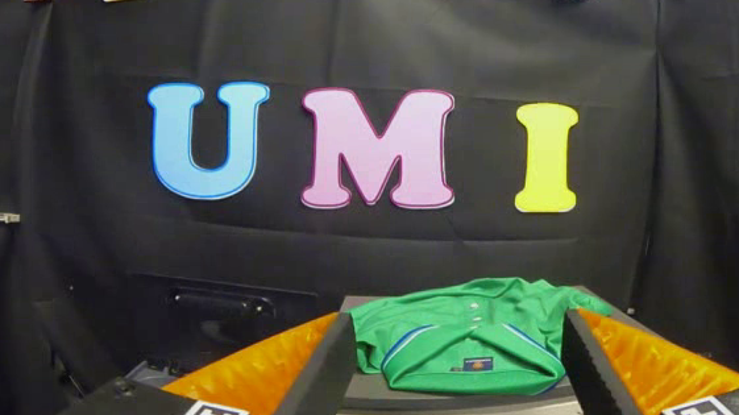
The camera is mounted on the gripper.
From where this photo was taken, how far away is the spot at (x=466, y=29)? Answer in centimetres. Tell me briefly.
I'd say 93.0 centimeters.

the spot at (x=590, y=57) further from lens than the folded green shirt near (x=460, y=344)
Yes.

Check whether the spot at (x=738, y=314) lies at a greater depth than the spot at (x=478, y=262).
No.

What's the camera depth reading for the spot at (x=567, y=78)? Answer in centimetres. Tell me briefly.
The camera is 91.0 centimeters from the spot at (x=567, y=78).

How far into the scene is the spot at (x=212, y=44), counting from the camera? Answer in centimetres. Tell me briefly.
The depth is 95.3 centimeters.

